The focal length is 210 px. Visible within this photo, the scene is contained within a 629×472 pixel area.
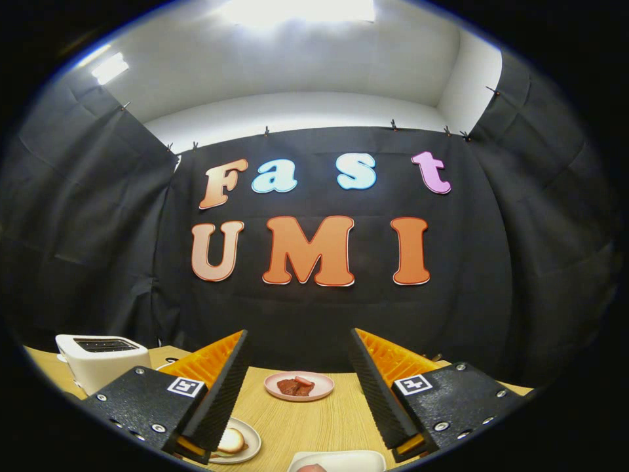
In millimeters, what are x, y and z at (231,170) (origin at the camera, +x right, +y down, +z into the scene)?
(-475, -445, 1131)

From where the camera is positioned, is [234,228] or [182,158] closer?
[234,228]

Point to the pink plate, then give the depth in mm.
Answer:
[299,385], 432 mm

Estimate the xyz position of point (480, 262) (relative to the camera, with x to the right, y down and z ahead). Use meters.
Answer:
(0.719, 0.119, 0.713)

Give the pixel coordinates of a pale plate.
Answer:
[253, 439]

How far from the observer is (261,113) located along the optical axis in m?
1.736

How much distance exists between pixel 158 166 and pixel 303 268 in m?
1.307

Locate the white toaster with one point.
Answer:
(102, 367)

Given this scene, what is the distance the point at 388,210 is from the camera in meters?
0.868

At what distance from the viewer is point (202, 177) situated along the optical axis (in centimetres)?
116.5

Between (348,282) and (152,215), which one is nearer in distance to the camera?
(348,282)

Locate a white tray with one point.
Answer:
(338, 460)

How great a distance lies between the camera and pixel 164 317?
89.6cm

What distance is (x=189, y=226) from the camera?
3.458ft

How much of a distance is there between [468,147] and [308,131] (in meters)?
0.979

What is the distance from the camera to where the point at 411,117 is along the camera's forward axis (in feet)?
5.462

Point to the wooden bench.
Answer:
(302, 426)

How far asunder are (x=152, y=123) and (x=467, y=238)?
367.2 cm

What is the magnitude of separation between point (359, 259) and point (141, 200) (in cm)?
129.7

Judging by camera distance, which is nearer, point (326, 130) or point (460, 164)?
point (460, 164)

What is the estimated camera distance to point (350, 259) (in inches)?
32.27

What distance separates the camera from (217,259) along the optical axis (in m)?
0.939
